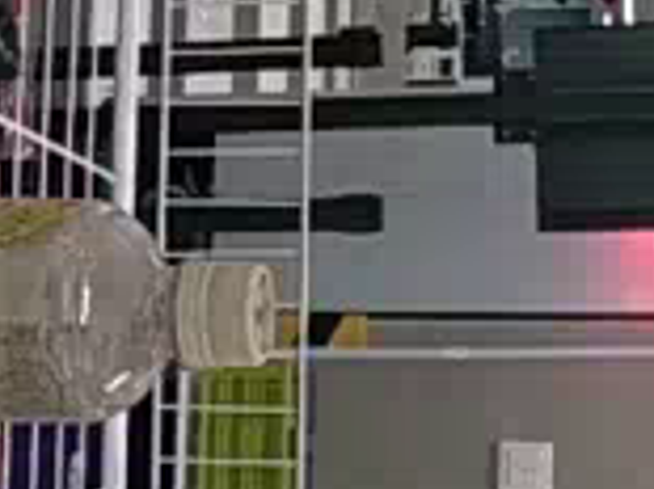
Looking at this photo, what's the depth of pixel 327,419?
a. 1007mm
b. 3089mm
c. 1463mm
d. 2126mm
d
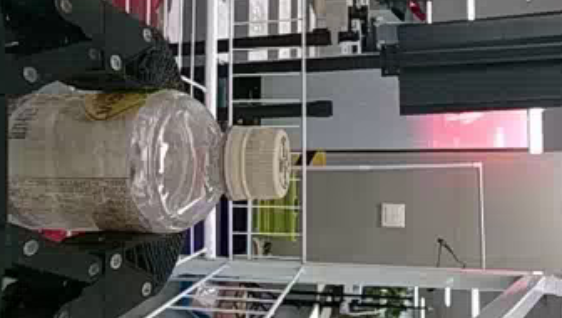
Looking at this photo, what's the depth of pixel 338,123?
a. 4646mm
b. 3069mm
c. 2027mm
c
